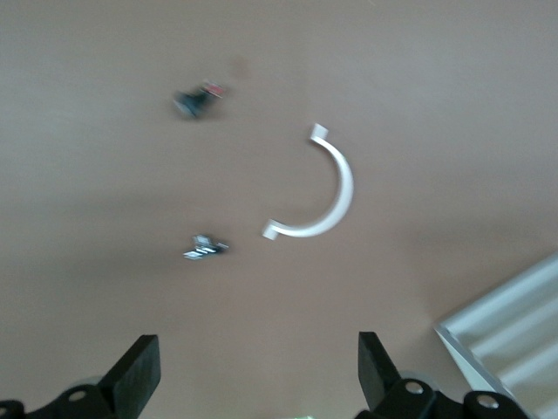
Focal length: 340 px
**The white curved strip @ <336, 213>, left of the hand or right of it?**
right

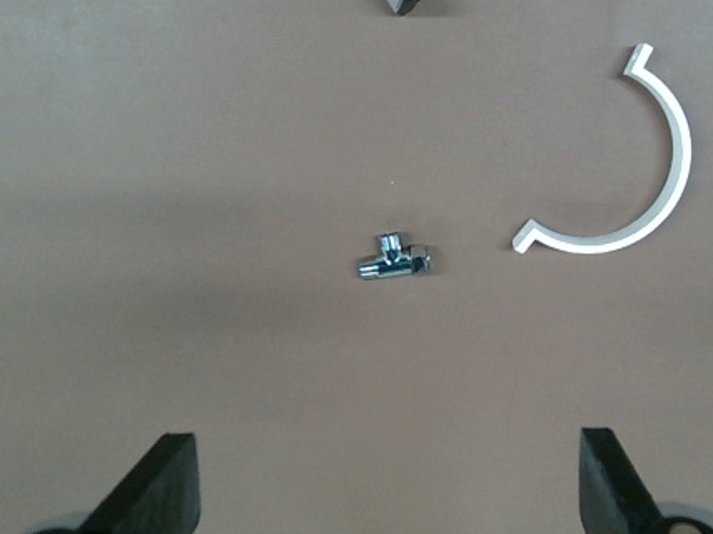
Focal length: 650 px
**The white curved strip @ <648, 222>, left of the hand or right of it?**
right

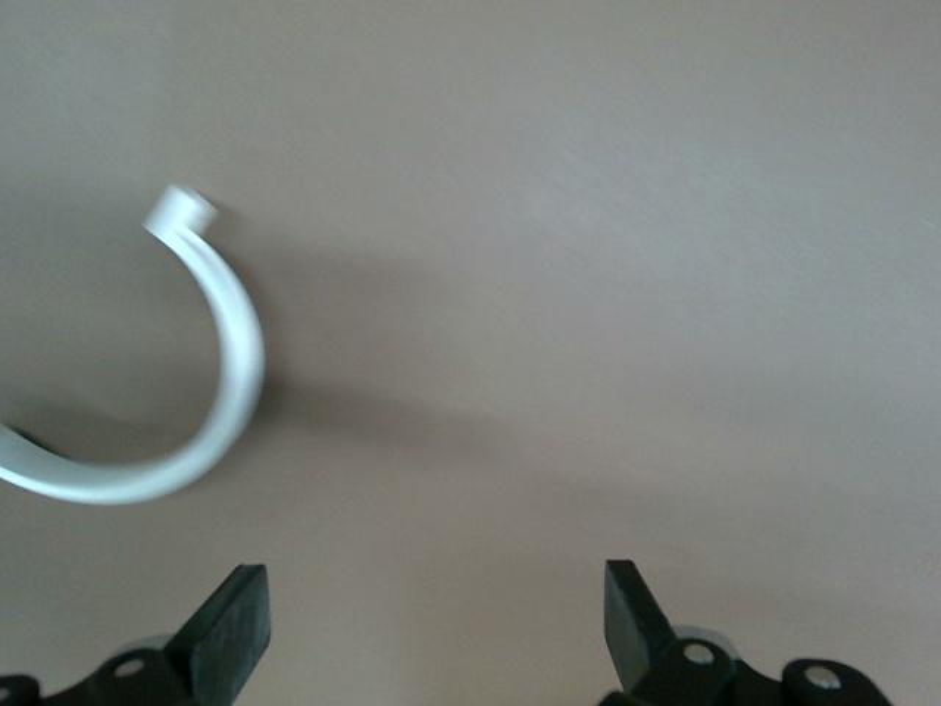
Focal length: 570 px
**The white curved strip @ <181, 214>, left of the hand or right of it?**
left

